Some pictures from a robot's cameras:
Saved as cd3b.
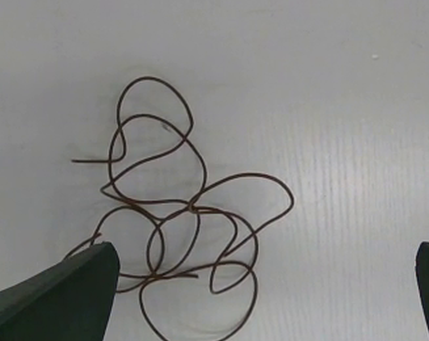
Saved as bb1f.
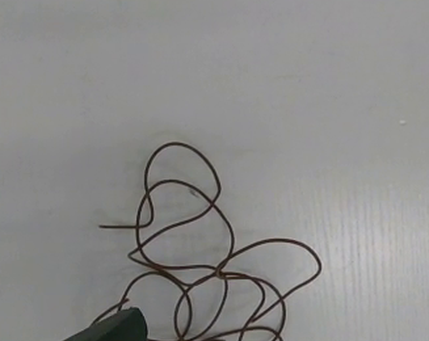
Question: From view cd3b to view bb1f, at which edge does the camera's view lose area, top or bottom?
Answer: bottom

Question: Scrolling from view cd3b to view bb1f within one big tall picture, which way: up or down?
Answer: up

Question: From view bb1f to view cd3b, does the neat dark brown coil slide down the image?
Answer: no

